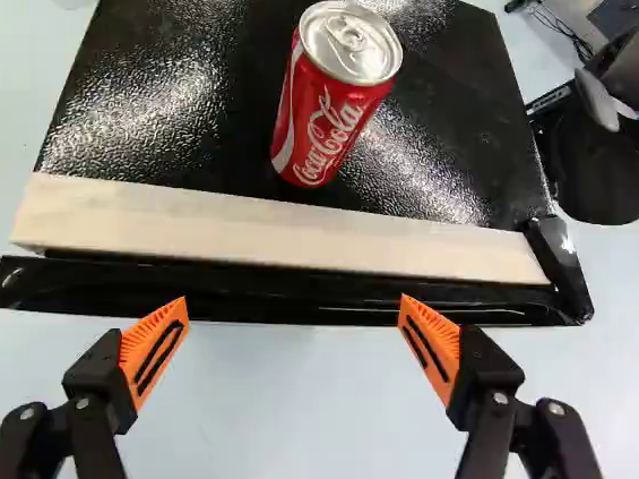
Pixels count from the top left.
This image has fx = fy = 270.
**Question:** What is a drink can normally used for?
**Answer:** It holds a beverage and keeps it sealed until someone drinks it.

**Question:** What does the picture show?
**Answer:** A robot gripper with orange fingers faces a red Coca-Cola can standing on a glossy black surface.

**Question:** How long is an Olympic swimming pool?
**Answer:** 50 metres

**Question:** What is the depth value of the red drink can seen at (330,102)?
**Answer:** 14.2cm

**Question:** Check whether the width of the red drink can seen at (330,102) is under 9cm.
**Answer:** Yes

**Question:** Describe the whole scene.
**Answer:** A red Coca-Cola can stands on a shiny, textured black surface with a pale strip along its near edge. Two orange gripper fingers on black mounts reach in from the bottom, over a pale surface. At the right edge there is a dark, rounded object, with a thin cable near the top corner.

